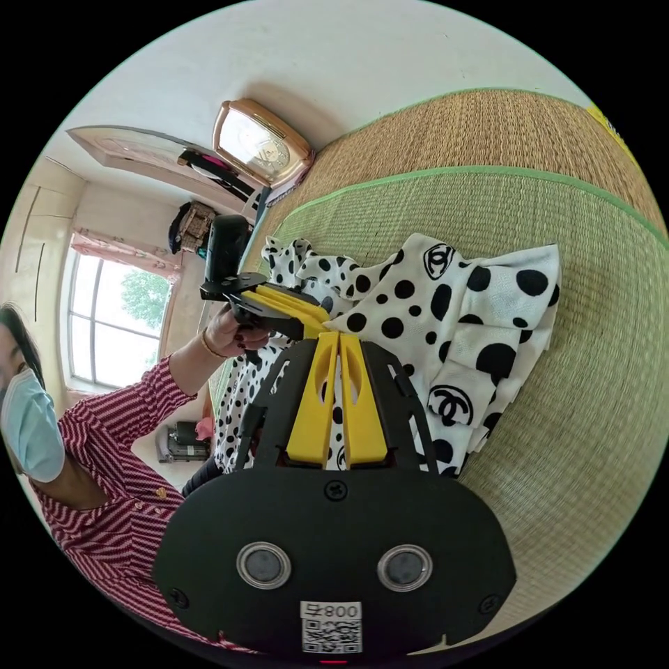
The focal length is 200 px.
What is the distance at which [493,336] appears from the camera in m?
0.11

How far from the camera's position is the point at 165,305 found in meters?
2.02

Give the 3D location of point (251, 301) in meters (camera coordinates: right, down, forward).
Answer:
(-0.083, -0.038, 0.181)

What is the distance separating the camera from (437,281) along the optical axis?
14.4 centimetres

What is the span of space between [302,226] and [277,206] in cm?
35.4

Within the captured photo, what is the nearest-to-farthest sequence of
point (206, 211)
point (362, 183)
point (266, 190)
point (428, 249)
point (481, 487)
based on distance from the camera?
1. point (481, 487)
2. point (428, 249)
3. point (362, 183)
4. point (266, 190)
5. point (206, 211)

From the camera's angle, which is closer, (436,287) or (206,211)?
(436,287)

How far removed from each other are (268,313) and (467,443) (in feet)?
0.63

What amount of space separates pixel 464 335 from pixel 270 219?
2.486ft

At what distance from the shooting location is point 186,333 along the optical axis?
232.2cm

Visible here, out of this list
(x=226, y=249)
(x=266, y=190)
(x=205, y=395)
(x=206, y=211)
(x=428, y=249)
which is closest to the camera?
(x=428, y=249)

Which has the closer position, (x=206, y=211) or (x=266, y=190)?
(x=266, y=190)

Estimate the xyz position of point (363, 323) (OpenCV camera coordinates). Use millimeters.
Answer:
(26, -16, 179)

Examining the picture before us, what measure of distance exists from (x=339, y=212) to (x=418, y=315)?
244 millimetres

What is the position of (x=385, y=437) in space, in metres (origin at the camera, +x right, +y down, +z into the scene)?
(0.018, 0.035, 0.065)

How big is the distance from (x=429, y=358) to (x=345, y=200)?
295mm

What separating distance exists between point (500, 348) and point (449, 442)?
0.07 meters

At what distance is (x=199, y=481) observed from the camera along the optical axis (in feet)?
1.44

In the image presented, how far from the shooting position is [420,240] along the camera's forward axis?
0.514 feet

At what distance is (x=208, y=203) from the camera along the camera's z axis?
126.8cm

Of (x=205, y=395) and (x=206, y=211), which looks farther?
(x=205, y=395)

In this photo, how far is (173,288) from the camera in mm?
1905

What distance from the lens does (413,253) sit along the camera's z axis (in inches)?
6.31
